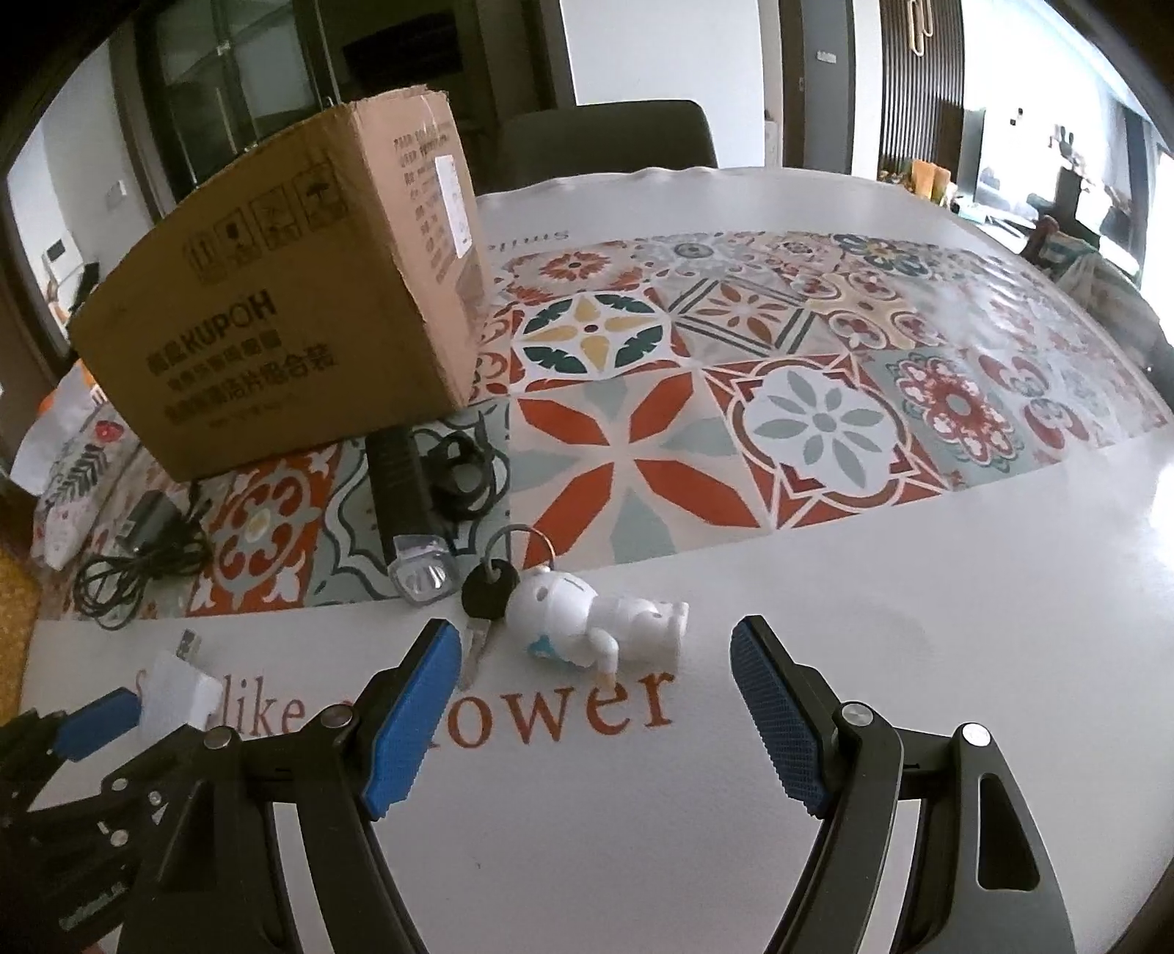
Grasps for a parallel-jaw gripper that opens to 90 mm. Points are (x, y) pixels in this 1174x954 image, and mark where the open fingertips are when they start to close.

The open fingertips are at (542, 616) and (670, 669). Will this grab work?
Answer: No

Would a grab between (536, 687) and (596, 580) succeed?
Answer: Yes

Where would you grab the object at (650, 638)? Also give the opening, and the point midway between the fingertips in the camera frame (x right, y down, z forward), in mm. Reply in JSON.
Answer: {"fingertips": [[576, 715], [617, 572]], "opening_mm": 47, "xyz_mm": [1, 40, 129]}

